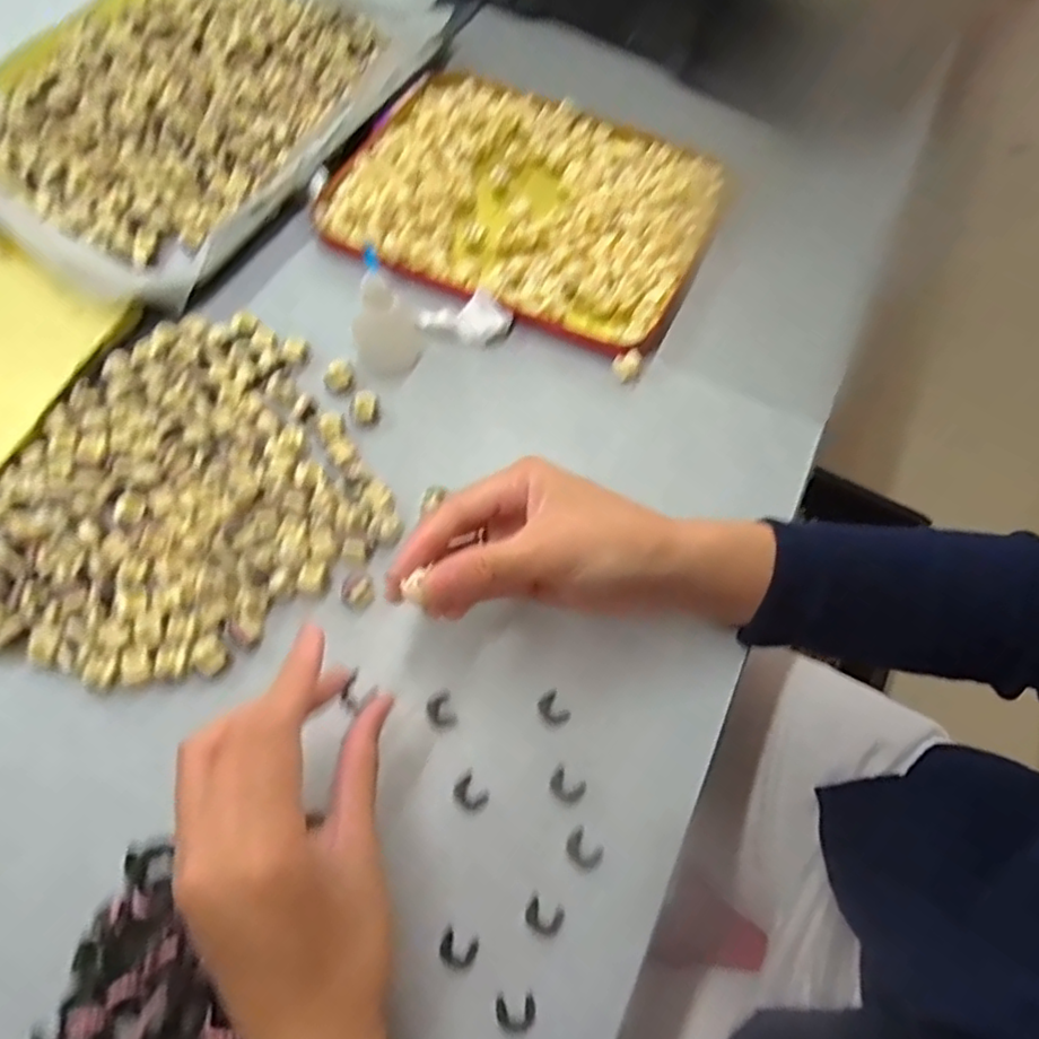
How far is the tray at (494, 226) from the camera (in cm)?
49.9
